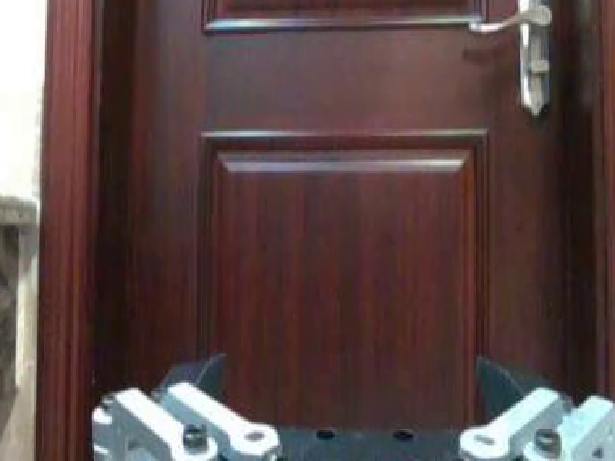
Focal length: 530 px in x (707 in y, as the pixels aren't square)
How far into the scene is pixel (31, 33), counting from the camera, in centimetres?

76.0

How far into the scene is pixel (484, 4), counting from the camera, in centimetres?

78.6

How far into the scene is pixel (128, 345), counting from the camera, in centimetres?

83.7

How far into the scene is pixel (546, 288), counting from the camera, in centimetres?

76.8

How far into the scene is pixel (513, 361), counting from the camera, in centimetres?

77.2

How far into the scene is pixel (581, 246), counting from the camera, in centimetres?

70.7

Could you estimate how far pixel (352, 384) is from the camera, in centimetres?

80.4

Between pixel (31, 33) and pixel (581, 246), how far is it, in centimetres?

80.6

